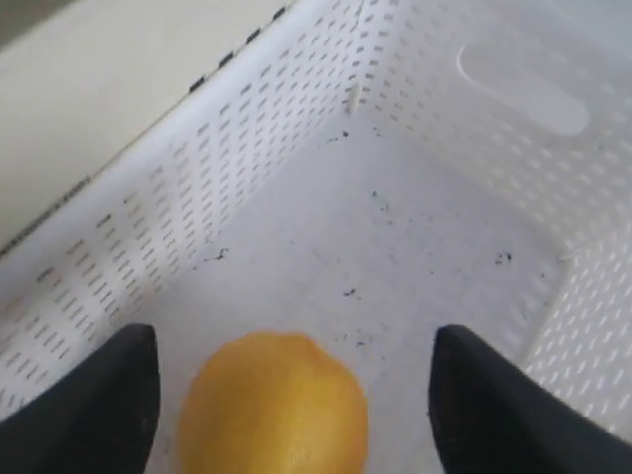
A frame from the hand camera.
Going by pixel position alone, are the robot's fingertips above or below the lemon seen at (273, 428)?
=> Above
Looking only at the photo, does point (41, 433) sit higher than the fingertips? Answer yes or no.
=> No
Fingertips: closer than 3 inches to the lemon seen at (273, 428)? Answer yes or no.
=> Yes
